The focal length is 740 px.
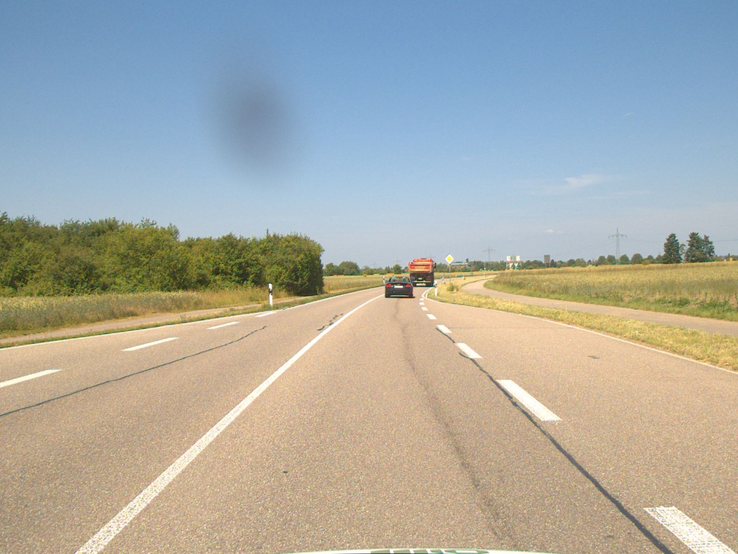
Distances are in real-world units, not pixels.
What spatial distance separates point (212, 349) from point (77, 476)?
9.35m

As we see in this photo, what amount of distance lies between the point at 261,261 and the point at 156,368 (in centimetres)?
5277

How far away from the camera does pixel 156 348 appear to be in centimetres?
1526

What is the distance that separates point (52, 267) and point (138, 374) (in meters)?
44.8

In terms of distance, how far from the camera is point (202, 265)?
59581 millimetres

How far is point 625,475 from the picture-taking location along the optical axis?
5.78 meters

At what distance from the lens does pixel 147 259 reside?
5820 cm

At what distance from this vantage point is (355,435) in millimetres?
7122

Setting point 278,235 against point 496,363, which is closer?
point 496,363

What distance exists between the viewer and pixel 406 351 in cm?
1500

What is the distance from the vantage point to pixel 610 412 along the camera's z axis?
329 inches

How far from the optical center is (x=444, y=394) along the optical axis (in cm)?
953

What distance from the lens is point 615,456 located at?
6.30 meters

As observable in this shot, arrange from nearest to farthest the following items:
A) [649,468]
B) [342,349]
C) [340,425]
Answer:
[649,468] < [340,425] < [342,349]

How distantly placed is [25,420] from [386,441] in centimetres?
383

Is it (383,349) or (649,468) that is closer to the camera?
(649,468)

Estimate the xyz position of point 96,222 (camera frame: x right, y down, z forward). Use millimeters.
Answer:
(-27894, -5345, 77122)

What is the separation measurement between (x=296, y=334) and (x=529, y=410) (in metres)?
10.9

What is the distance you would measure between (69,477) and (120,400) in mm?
3460

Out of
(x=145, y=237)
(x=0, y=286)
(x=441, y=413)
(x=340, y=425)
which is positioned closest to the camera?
(x=340, y=425)

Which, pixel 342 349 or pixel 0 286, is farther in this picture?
pixel 0 286

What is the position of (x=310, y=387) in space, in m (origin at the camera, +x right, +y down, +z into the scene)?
(-0.77, 1.39, 9.88)

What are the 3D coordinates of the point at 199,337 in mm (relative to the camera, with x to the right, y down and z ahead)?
(-4052, 1378, 17938)
